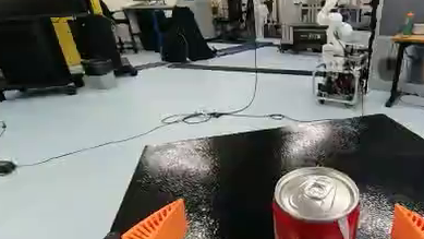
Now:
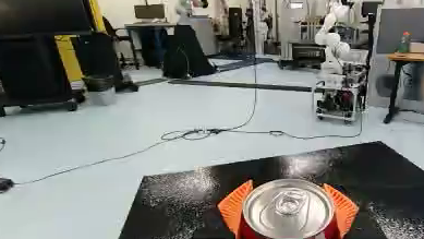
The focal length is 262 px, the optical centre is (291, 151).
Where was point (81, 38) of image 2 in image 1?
[78, 21]
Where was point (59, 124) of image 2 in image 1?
[59, 109]
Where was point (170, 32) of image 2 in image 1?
[168, 14]
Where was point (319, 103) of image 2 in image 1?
[320, 86]
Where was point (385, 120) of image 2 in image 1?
[386, 104]
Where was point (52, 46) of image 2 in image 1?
[49, 29]
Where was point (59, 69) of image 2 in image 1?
[57, 52]
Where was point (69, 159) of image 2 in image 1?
[70, 143]
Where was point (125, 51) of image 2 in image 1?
[123, 35]
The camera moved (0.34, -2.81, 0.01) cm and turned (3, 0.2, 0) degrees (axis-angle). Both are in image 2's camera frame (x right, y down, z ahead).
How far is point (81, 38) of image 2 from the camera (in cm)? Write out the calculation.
In image 1: (78, 21)
Lens distortion: too large to triangulate
Estimated depth ≈ 359.0 cm
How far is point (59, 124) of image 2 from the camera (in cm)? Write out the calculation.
In image 1: (59, 109)
Lens distortion: too large to triangulate
Estimated depth ≈ 288.2 cm
